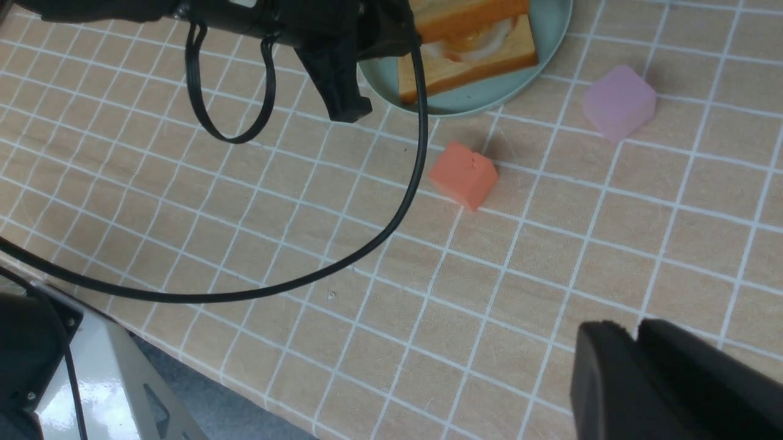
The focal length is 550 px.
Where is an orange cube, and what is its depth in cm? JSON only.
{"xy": [463, 175], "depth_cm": 41.0}
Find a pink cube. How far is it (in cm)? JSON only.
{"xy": [618, 99], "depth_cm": 38.6}
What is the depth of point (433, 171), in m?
0.42
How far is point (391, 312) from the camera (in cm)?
43.6
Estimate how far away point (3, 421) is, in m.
0.47
